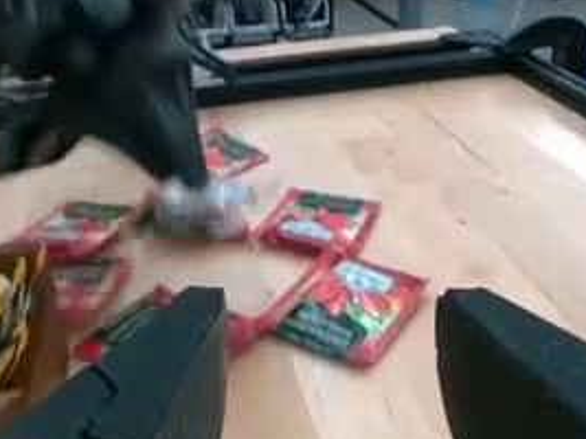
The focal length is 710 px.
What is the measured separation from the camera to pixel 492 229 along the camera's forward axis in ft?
1.452

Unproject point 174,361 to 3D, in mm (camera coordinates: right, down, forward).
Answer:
(-13, 15, 76)

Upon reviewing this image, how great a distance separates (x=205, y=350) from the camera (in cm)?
8.3

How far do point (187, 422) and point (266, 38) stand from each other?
2.275 m

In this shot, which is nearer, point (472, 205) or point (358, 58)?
point (472, 205)

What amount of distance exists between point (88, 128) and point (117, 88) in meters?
0.030

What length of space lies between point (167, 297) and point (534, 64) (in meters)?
0.450

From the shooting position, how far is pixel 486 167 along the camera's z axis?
0.520m

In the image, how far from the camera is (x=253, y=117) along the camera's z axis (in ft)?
2.052

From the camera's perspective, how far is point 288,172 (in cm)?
52.4

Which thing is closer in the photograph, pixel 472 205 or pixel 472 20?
pixel 472 205

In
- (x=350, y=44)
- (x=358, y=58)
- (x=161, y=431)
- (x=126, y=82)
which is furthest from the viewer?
(x=350, y=44)

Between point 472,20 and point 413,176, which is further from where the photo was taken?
point 472,20

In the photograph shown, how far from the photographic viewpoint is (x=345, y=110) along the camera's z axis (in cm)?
62.7

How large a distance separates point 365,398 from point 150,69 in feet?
0.611

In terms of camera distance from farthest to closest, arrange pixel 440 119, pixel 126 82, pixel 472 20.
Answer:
1. pixel 472 20
2. pixel 440 119
3. pixel 126 82

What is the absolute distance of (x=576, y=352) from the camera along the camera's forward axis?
0.264ft

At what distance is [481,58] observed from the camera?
0.692 meters

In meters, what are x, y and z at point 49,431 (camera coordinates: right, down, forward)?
(-0.021, 0.018, 0.061)

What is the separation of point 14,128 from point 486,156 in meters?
0.334

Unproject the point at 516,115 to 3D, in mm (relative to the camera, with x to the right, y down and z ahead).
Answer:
(189, -89, 606)

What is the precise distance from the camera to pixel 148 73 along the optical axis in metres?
0.345

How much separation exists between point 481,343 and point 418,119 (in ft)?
1.748
